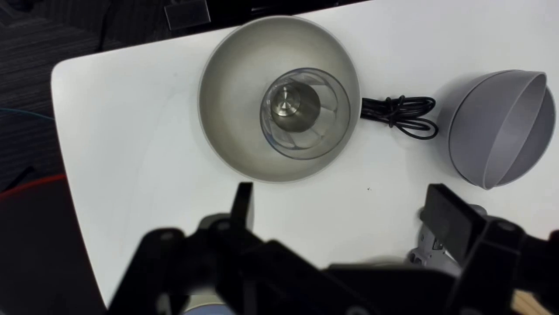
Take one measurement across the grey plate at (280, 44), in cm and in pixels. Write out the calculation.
Real span ≈ 22.1 cm
Edges: (198, 99), (360, 99)
Apparent span = 360 - 198 = 162 px
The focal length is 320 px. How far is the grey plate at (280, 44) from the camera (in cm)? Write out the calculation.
Distance = focal length · real span / apparent span = 320 · 22.1 / 162 = 43.7 cm
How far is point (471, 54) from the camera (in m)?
0.49
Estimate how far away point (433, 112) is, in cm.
50.9
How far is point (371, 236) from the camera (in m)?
0.57
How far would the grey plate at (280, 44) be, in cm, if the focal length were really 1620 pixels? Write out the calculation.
Distance = focal length · real span / apparent span = 1620 · 22.1 / 162 = 221.0 cm
